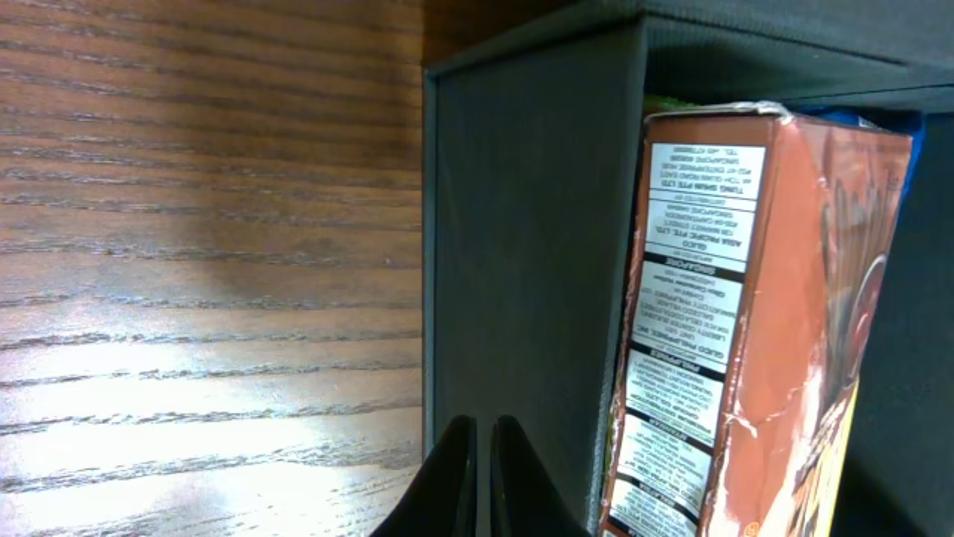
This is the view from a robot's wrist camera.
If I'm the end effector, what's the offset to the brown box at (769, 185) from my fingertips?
Move 4.4cm right, 5.2cm up and 0.1cm back.
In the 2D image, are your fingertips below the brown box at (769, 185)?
Yes.
